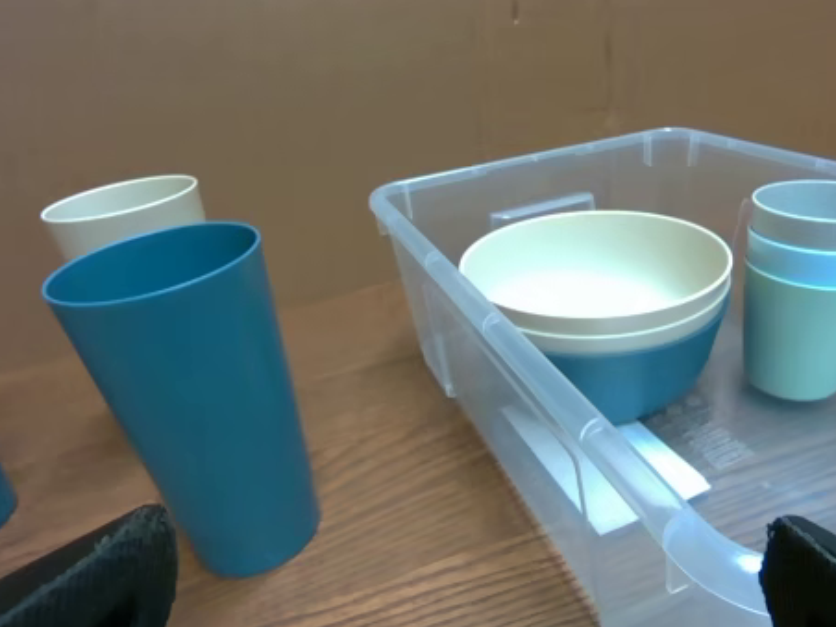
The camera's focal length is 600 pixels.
[request] If the wrist turned the camera toward the blue bowl seen at (629, 383), would it be turning left or right?
[reply] right
[request] With 12 o'clock as straight ahead, which is closer to the direction of the dark blue tall cup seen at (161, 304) for a viewer at the camera looking where it looks: 9 o'clock or 3 o'clock?
[reply] 9 o'clock
